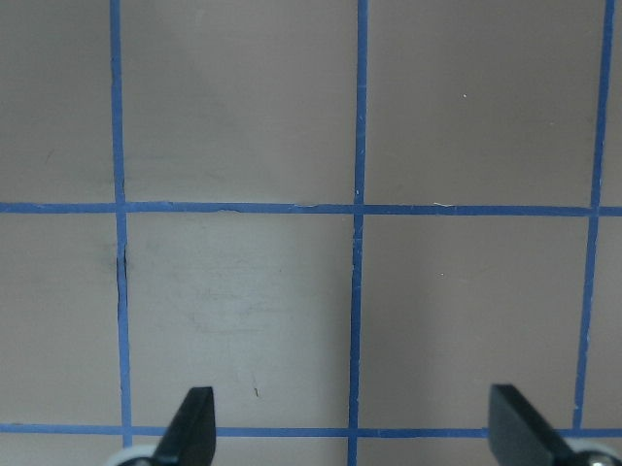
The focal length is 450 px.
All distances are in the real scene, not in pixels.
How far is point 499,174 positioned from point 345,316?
0.21 m

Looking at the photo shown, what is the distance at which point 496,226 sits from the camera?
1.509 feet

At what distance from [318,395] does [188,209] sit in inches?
9.37

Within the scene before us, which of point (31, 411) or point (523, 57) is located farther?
point (31, 411)

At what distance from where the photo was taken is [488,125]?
1.477ft

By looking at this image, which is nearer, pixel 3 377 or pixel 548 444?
pixel 548 444

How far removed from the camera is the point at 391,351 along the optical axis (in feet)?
1.55

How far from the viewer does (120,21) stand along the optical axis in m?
0.44

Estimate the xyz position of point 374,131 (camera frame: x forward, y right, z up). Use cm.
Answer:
(45.0, 6.0, 10.1)

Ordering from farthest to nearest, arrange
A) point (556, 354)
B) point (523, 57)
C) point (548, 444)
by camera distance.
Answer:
point (556, 354)
point (523, 57)
point (548, 444)

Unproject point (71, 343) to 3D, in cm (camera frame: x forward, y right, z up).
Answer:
(46.9, -25.5, -11.6)

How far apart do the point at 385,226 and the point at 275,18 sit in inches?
9.14

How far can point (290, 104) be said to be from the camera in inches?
17.61

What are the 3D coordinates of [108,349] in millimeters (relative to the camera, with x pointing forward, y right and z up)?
(470, -216, -123)

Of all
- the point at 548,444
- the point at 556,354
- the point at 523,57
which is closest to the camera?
the point at 548,444

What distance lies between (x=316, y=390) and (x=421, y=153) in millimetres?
270

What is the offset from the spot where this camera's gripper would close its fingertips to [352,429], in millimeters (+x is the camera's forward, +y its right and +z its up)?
(320, 28, -153)

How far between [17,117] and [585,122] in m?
0.57

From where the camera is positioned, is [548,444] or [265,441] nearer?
[548,444]

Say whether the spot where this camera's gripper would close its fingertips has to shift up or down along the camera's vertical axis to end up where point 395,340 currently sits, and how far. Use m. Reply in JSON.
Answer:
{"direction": "down", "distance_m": 0.055}

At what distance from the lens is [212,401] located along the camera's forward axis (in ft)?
0.47

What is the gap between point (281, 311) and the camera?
46.7cm

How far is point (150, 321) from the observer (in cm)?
46.8

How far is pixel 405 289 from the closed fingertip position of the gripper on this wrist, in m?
0.32

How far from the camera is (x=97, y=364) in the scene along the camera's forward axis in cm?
47.1

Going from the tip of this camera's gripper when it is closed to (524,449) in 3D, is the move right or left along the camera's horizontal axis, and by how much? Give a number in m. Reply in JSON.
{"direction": "right", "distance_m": 0.044}

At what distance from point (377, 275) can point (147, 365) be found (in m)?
0.26
